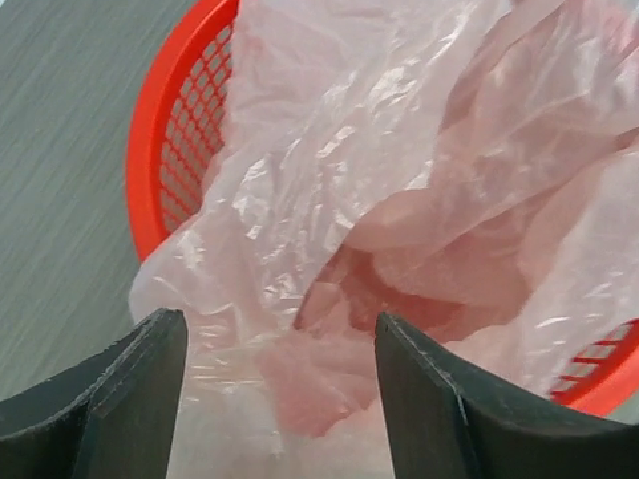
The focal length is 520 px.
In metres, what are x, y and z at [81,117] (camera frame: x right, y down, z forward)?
(-0.216, -0.111, 0.466)

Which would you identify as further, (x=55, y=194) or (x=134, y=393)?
(x=55, y=194)

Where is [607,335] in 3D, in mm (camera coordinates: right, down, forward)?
(113, 38, 209)

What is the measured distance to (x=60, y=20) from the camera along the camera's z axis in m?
0.49

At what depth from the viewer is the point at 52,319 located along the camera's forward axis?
41.3 centimetres

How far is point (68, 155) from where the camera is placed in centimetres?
45.5

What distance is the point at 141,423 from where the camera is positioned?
0.10m

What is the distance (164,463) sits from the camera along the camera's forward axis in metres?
0.12

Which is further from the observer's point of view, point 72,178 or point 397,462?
point 72,178

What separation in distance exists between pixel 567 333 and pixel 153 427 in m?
0.17

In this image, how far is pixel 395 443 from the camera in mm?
121

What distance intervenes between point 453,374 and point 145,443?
0.06m

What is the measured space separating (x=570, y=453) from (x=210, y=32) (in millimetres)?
255

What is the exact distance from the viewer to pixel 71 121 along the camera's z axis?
18.28 inches

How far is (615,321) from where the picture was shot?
0.683 ft

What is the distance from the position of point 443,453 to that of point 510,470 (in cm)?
2.6

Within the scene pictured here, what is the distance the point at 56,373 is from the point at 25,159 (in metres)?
0.19

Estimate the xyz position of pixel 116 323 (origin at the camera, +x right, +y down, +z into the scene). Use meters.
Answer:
(-0.166, 0.068, 0.415)

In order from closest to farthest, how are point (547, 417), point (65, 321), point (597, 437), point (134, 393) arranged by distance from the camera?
point (597, 437)
point (547, 417)
point (134, 393)
point (65, 321)

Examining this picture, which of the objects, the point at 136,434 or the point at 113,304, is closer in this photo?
the point at 136,434

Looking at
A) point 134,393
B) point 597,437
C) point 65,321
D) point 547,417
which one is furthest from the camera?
point 65,321

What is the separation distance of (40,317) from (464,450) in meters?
0.42

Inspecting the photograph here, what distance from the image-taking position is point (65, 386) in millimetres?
86
